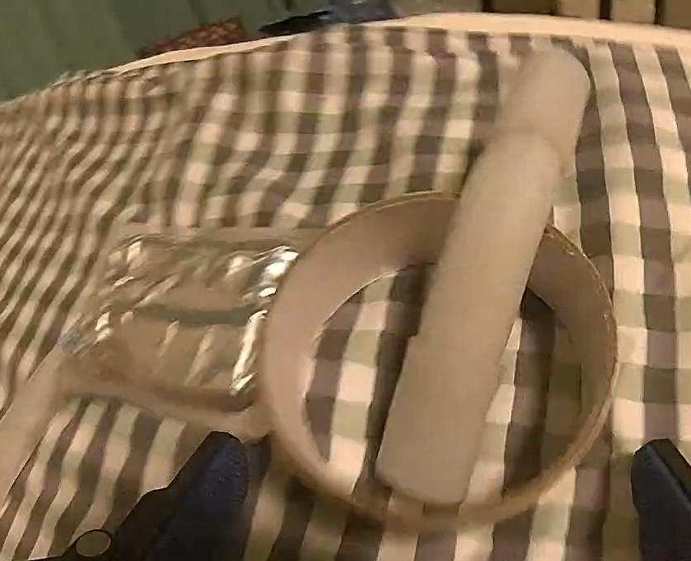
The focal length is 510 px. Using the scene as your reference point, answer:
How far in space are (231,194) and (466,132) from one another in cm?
9.1

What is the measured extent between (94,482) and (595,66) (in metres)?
0.227

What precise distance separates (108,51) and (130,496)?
1.385 metres

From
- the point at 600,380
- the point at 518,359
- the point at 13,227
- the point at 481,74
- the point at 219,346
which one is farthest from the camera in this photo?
the point at 13,227

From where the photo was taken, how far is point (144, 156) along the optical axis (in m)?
0.234

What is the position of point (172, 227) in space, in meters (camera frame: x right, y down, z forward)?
(-0.067, -0.021, 0.187)

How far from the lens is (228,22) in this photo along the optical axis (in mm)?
1626

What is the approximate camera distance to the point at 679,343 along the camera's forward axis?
108 millimetres

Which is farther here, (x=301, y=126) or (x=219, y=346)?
(x=301, y=126)

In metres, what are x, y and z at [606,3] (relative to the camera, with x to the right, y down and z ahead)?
(0.668, -0.770, 1.092)

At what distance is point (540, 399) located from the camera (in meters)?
0.115

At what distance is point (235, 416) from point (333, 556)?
0.151 feet

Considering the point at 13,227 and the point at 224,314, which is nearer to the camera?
the point at 224,314

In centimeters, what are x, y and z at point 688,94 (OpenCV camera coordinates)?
(11.9, -7.0, 14.3)

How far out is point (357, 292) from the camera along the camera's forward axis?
147 mm

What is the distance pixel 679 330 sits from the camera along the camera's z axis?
109 millimetres

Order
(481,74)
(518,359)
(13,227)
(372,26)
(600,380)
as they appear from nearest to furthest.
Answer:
1. (600,380)
2. (518,359)
3. (481,74)
4. (372,26)
5. (13,227)

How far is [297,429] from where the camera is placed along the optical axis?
11.8 centimetres

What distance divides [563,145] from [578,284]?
0.035m

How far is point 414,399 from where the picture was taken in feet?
0.360

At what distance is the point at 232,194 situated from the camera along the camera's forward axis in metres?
0.192

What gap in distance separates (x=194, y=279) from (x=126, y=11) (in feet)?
5.011
